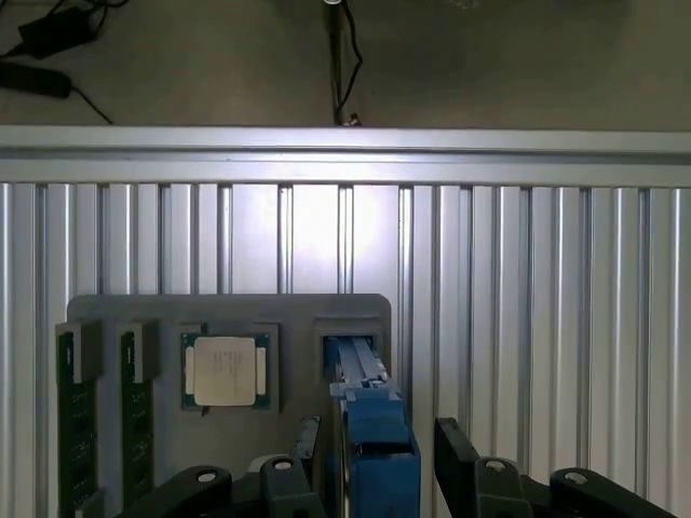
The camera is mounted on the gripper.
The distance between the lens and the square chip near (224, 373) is 25.3 cm.
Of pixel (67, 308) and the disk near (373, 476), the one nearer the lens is the disk near (373, 476).
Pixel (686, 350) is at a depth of 28.2 cm.
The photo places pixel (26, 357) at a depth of 27.4 cm.
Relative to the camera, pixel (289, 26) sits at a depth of 112.5 cm.
